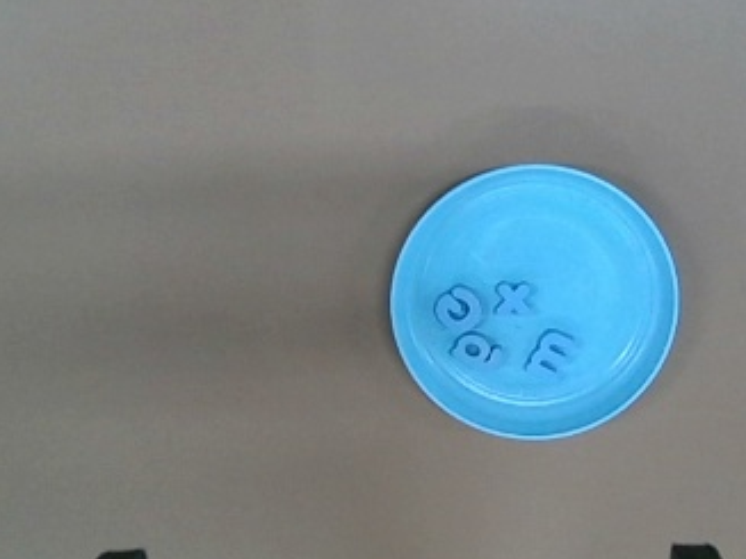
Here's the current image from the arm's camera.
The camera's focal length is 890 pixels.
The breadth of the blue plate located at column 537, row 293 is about 19.7 cm.
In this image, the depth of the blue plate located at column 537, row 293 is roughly 62.3 cm.
